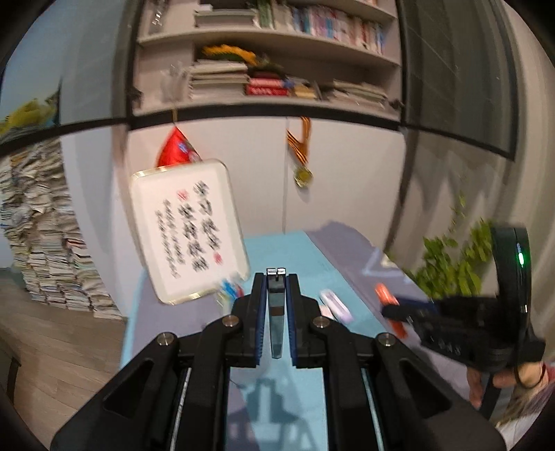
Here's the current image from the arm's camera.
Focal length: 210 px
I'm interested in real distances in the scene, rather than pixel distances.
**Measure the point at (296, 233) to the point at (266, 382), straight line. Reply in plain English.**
They're about 40.2 centimeters apart.

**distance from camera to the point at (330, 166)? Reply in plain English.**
About 71.6 centimeters.

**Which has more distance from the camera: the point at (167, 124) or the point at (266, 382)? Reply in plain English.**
The point at (167, 124) is the more distant one.

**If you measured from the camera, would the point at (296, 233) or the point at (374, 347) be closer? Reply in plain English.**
The point at (374, 347) is nearer the lens.

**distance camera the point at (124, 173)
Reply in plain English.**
Estimated at 52.5 centimeters.

